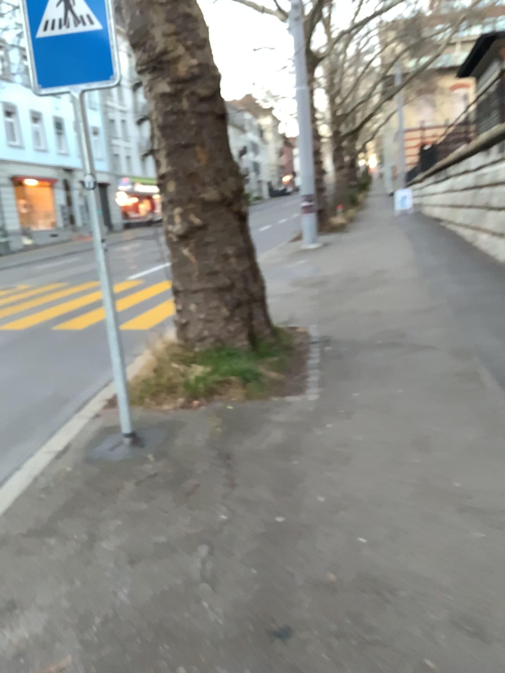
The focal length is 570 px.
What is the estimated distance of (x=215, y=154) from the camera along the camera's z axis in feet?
15.8

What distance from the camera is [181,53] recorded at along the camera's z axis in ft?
15.1

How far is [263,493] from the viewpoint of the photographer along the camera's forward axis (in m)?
3.00

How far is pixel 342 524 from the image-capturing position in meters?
2.62

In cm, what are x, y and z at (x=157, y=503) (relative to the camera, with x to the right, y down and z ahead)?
(-50, 89, 304)

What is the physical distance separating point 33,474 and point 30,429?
26.9 inches

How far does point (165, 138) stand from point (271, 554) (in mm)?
3497

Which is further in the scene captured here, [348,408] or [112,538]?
[348,408]

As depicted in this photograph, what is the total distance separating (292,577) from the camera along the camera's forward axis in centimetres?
232

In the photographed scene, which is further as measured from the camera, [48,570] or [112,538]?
[112,538]

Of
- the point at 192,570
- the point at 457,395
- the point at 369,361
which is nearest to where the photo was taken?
the point at 192,570

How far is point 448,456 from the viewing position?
3112mm

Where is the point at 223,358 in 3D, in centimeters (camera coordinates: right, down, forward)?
(-23, 17, 459)

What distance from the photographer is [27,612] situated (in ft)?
7.67

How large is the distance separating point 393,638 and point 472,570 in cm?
48

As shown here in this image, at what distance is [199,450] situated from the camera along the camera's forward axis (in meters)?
3.61

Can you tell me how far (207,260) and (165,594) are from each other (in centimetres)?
313

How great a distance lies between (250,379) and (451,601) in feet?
8.87

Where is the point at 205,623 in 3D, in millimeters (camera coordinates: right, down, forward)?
(-176, 1068, 2140)

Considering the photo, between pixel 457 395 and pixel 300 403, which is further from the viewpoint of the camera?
pixel 300 403

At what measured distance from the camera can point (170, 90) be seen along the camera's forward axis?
4.62 meters

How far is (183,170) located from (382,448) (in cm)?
284

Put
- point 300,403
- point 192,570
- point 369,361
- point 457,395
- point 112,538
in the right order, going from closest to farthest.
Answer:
point 192,570 → point 112,538 → point 457,395 → point 300,403 → point 369,361
